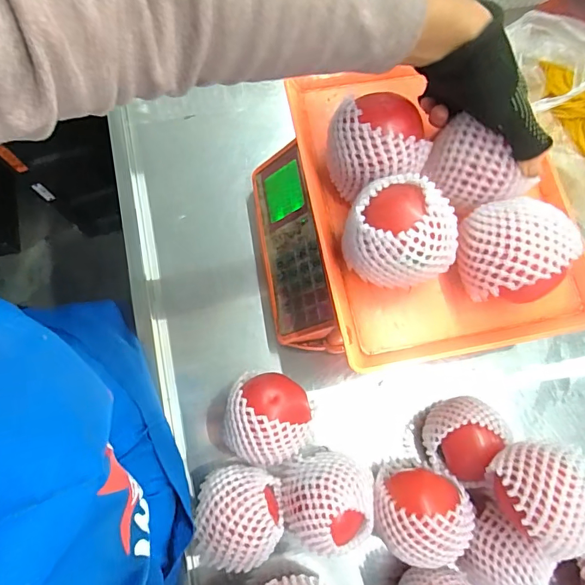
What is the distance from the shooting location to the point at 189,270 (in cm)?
77.4

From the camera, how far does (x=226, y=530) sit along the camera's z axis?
35.8 centimetres

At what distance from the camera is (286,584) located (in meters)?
0.385

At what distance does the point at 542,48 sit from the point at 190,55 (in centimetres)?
49.3

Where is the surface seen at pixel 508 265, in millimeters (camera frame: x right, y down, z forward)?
(161, -20, 317)

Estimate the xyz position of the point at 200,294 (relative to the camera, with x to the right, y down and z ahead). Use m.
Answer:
(-0.174, 0.005, 0.800)

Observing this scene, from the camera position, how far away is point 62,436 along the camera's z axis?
21.6cm

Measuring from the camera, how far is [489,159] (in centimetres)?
33.3

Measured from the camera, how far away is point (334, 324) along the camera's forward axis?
394 millimetres

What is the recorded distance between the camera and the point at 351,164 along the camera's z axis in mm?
353

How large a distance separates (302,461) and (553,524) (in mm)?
205

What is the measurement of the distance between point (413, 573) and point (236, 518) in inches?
6.86

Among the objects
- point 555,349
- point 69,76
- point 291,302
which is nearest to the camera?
point 69,76

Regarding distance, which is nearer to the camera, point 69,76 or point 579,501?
point 69,76

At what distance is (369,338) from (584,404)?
0.288 m

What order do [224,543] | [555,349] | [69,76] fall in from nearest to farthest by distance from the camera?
[69,76] < [224,543] < [555,349]

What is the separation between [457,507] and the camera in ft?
1.193

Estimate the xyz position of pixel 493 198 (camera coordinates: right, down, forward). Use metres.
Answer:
(0.165, -0.077, 0.348)

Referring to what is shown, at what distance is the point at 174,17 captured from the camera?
21.7 cm

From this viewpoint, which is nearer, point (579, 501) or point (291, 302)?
point (579, 501)

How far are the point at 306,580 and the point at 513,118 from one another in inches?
16.87

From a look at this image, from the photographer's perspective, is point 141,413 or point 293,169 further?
point 293,169

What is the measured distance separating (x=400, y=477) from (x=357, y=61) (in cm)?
35.6
